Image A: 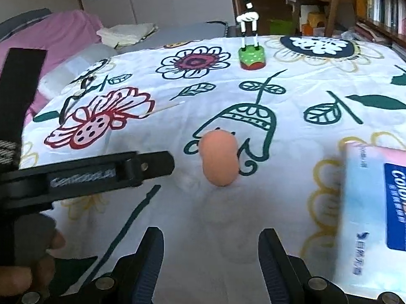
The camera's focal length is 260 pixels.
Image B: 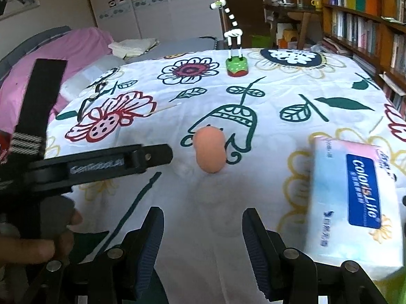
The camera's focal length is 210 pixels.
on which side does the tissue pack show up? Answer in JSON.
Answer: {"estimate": "right"}
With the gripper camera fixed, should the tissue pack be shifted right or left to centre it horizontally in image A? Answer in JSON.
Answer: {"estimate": "left"}
